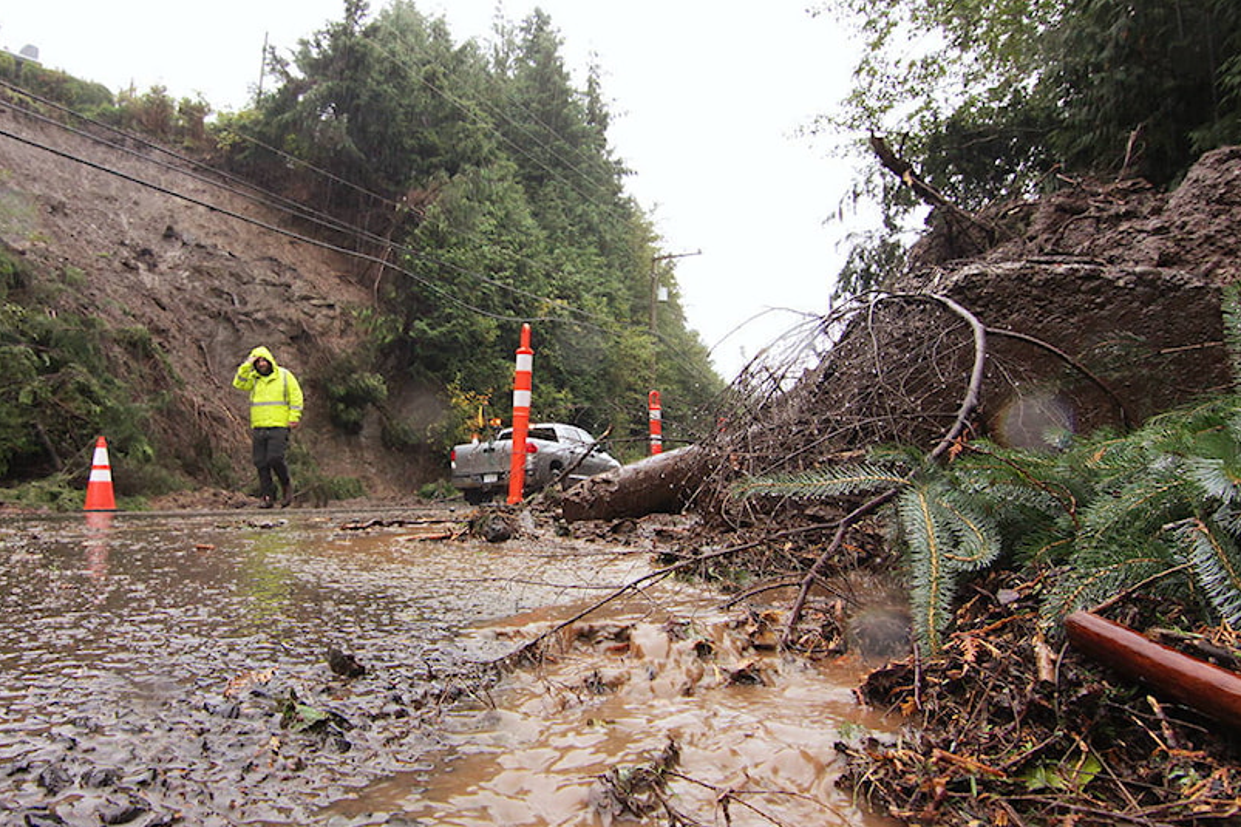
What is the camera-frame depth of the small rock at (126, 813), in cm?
106.9
